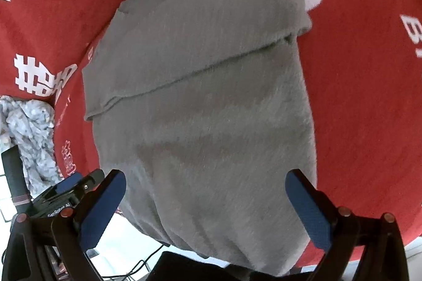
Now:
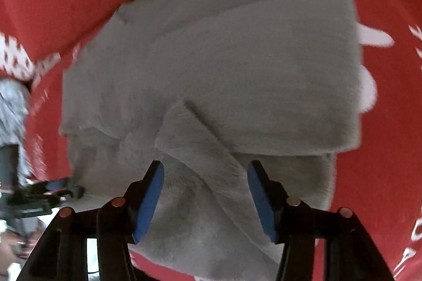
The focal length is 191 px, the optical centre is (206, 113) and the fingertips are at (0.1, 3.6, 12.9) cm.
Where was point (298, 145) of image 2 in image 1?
[258, 39]
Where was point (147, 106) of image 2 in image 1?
[149, 61]
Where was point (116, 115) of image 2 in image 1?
[128, 79]
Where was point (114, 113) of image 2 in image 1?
[126, 79]
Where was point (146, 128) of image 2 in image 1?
[149, 79]
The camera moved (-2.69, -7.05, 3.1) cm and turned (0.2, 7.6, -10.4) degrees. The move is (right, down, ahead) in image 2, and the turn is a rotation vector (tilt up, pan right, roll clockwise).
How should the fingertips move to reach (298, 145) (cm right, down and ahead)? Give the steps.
In image 1: (258, 39)
Lens distortion: too large to triangulate
Depth by eye ≈ 11.3 cm
Right of the camera ≈ 6.0 cm
Down from the camera ≈ 2.1 cm
From the fingertips = (right, down, depth) - fingertips = (6.0, 2.1, 11.3) - (0.1, 3.6, 12.9) = (5.9, -1.5, -1.6) cm
Would the fingertips close on that exact spot? no
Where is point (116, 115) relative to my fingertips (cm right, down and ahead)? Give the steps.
In image 1: (128, 79)
Lens distortion: too large to triangulate
Depth by eye ≈ 21.1 cm
Right of the camera ≈ -10.8 cm
Down from the camera ≈ 0.2 cm
From the fingertips = (right, down, depth) - fingertips = (-10.8, 0.2, 21.1) - (0.1, 3.6, 12.9) = (-10.9, -3.4, 8.2) cm
Would the fingertips close on that exact spot? no
